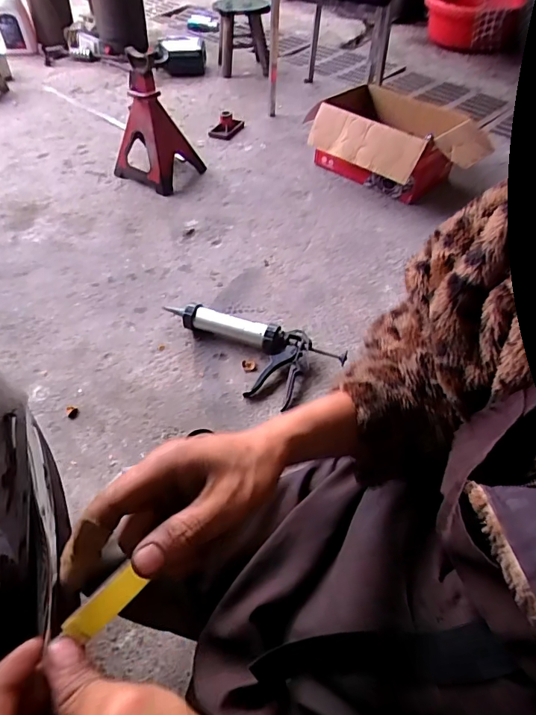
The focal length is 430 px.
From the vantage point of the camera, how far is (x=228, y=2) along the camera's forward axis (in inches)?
72.29

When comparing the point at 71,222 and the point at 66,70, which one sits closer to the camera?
the point at 71,222

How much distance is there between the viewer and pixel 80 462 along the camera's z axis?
0.864 meters

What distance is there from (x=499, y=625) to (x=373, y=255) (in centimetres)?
114.3

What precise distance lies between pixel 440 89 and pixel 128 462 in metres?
2.209

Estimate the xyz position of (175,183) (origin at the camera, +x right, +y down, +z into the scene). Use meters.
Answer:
(-0.350, -0.661, 1.630)

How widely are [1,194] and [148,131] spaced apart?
22.40 inches

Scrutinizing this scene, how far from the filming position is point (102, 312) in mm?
1148

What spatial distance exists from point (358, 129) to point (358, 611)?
1397mm

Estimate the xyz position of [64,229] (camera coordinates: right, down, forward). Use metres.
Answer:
(-0.649, -0.408, 1.371)

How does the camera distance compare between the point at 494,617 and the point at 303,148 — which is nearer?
the point at 494,617

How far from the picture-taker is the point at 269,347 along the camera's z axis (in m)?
1.002

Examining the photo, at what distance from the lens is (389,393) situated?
36.9 centimetres

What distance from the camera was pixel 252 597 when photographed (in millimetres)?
438

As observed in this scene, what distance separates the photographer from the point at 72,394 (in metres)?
0.978

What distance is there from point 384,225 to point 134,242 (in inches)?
31.31

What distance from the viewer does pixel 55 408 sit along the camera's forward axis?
3.115ft

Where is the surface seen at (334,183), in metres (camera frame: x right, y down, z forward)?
(0.235, -0.612, 1.509)

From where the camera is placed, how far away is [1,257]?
1.291m

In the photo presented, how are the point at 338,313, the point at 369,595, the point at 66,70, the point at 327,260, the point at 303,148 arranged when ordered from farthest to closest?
the point at 66,70 > the point at 303,148 > the point at 327,260 > the point at 338,313 > the point at 369,595

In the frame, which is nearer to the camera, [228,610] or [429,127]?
[228,610]

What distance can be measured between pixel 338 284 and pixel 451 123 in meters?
0.838

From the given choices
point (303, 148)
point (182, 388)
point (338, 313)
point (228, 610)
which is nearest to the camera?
point (228, 610)
